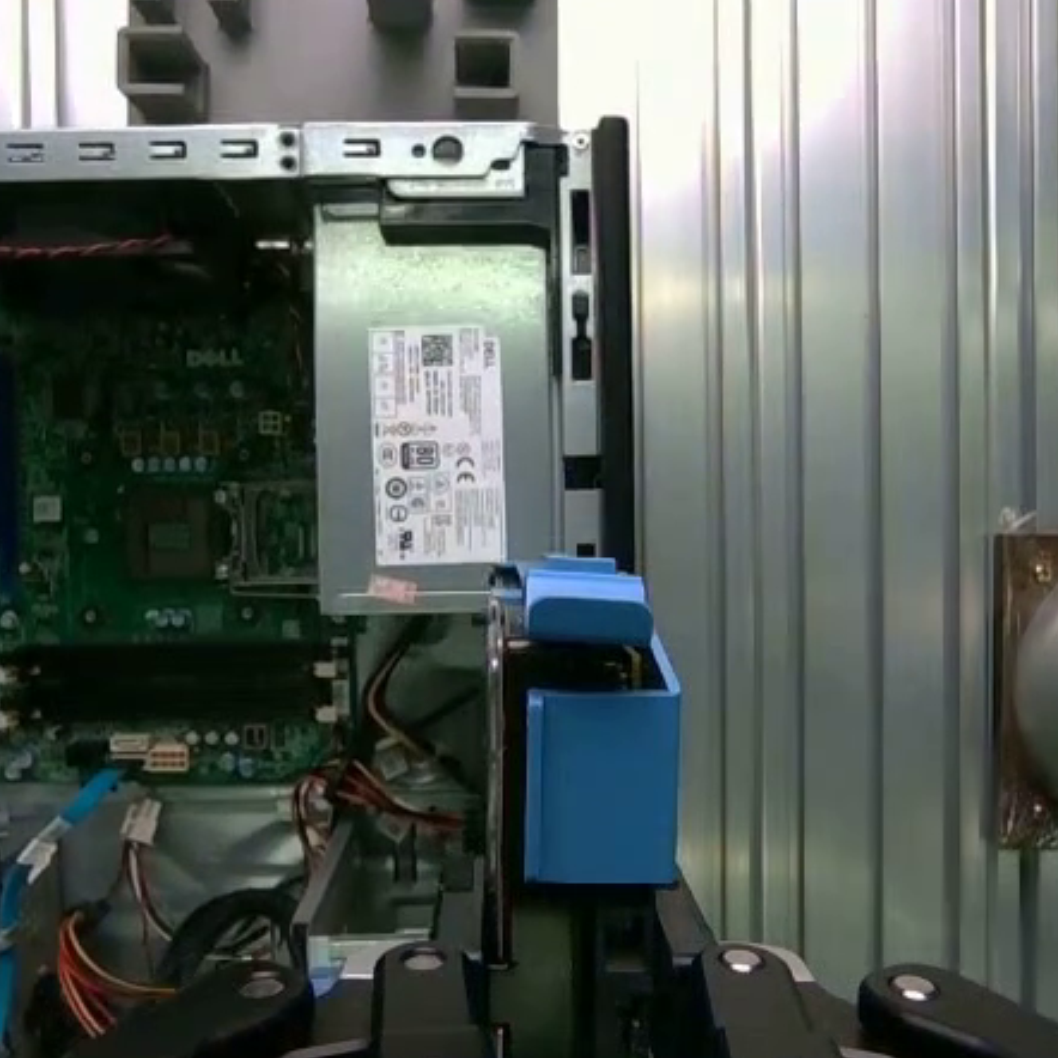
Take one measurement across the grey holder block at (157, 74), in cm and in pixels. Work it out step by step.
Physical size ≈ 4.1 cm
Endpoints: (118, 74), (207, 74)
Size in pixels = 207 - 118 = 89 px
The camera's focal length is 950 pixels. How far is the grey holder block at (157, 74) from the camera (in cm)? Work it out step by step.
Distance from the camera = focal length × physical size / size in pixels = 950 × 4.1 / 89 = 43.8 cm
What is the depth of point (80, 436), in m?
0.445
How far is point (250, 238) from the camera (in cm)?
38.3
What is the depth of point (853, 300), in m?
0.467
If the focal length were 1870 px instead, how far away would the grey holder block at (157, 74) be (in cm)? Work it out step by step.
Distance from the camera = focal length × physical size / size in pixels = 1870 × 4.1 / 89 = 86.1 cm
